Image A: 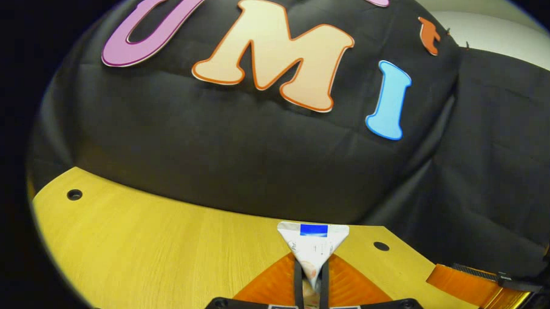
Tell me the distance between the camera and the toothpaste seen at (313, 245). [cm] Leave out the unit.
11.8
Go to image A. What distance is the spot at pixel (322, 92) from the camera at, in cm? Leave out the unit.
43.9
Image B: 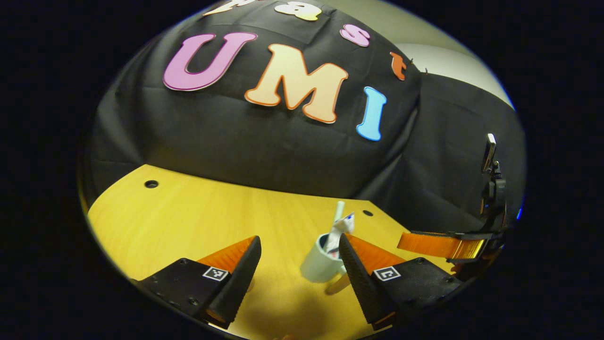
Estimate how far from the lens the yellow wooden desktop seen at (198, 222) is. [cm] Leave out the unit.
26.4
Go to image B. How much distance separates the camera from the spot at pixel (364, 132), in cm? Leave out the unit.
58.0
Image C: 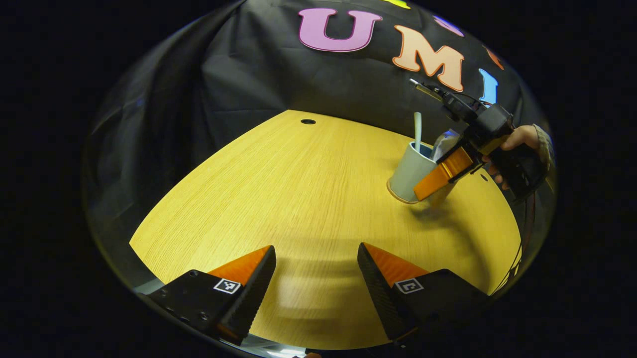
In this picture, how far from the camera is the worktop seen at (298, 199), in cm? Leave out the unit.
26.1
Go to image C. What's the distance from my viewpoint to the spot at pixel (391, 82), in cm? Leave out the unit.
43.7
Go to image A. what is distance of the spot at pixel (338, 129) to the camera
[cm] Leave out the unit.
47.2
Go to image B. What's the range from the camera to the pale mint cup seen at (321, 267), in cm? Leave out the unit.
19.1
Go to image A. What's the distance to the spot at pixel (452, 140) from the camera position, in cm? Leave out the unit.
50.5
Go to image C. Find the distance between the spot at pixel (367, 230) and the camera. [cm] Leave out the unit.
22.6
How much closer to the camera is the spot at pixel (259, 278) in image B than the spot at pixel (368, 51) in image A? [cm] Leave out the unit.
23.1
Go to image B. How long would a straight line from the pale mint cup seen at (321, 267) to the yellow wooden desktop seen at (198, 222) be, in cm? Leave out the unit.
27.4
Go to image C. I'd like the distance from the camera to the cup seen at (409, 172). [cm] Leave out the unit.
25.0
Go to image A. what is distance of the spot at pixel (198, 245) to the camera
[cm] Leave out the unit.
29.8
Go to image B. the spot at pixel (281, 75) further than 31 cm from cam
Yes
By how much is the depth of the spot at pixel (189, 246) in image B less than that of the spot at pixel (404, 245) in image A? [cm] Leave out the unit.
23.7
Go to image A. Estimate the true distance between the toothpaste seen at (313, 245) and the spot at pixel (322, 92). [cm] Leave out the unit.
41.2
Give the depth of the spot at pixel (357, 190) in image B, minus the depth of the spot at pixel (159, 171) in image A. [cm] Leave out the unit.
31.1
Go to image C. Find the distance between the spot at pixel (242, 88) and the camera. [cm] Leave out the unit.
47.8
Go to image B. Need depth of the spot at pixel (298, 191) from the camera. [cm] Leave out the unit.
60.2
